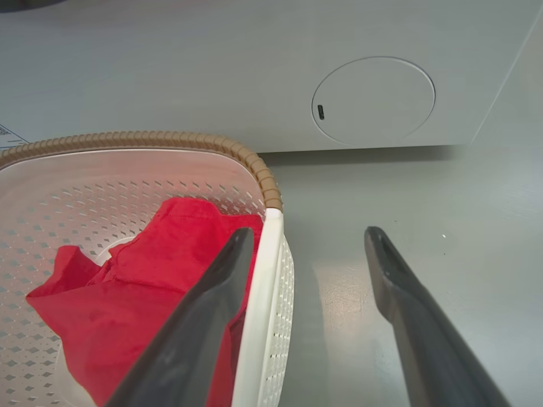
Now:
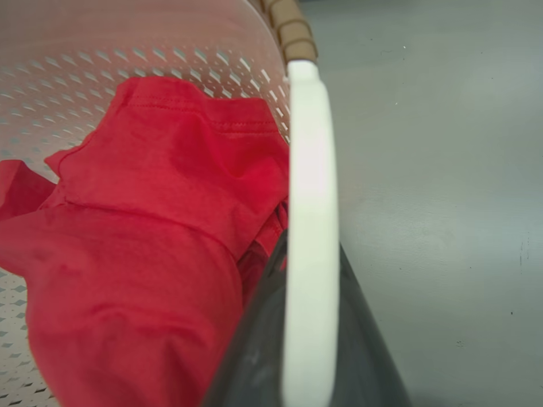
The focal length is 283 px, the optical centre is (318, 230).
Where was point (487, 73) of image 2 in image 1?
[505, 278]
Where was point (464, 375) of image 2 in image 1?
out of view
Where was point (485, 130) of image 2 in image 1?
[513, 368]
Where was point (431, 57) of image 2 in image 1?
[429, 250]
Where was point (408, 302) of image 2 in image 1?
out of view
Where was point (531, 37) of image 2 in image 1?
out of view
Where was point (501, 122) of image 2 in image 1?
[534, 356]
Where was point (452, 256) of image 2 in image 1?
out of view
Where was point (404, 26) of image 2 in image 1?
[393, 207]
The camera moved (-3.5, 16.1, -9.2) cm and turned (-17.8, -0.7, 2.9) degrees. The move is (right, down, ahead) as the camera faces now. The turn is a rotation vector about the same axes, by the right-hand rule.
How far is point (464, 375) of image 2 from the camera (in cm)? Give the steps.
Same point in image 1: out of view, so can't triangulate
Depth by eye ≈ 30.9 cm
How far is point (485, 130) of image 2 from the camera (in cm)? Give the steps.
Same point in image 1: (513, 368)
Lens distortion: small
Corrected for the turn = (513, 368) rotated by (17.8, 0.7, -2.9) degrees = (505, 262)
Shift in y = 262 - 130 = 132 px
Pixels from centre = 262 - 230 = 32 px
Depth = (focal length × move down - pixels from centre × move ahead) / shift = (283 × 16.1 - 32 × (-9.2)) / 132 = (4556.3 - (-294.4)) / 132 = 4850.7 / 132 = 36.7 cm
